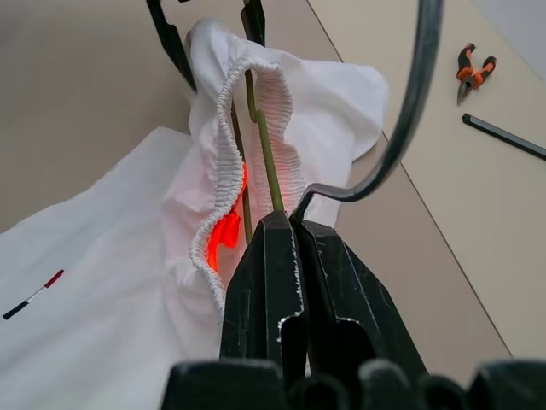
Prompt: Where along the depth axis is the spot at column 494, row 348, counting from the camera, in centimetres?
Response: roughly 28.1 centimetres

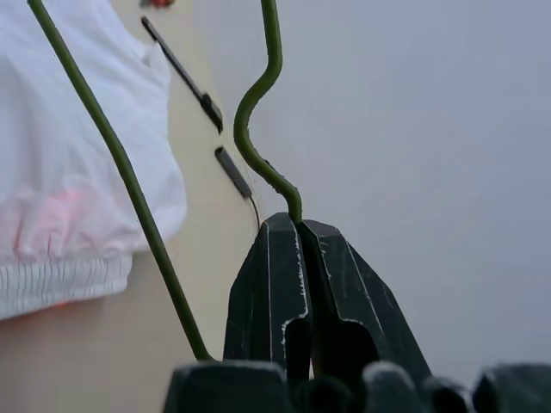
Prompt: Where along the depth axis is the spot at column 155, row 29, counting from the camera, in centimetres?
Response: roughly 49.3 centimetres

